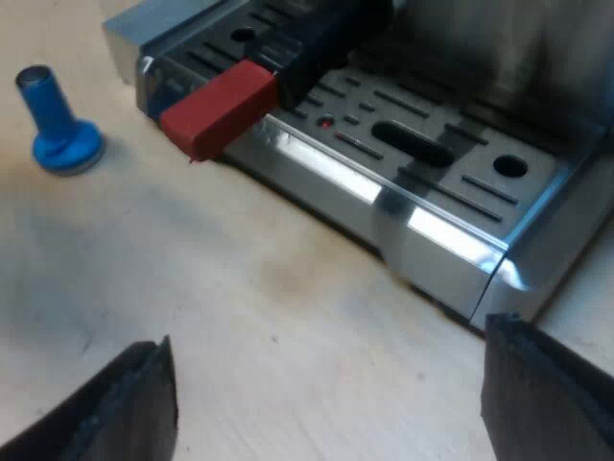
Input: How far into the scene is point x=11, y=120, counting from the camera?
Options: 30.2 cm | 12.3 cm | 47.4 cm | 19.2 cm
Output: 47.4 cm
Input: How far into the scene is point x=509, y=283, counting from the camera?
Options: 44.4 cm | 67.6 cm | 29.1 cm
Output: 29.1 cm
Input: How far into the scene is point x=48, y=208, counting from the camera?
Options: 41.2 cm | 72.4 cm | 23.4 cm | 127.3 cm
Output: 41.2 cm
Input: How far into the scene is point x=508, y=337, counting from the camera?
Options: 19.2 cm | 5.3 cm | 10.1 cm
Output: 10.1 cm
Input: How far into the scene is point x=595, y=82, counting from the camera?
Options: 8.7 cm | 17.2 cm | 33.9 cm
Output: 33.9 cm
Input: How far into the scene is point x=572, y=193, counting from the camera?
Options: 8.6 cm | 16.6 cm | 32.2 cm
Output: 32.2 cm
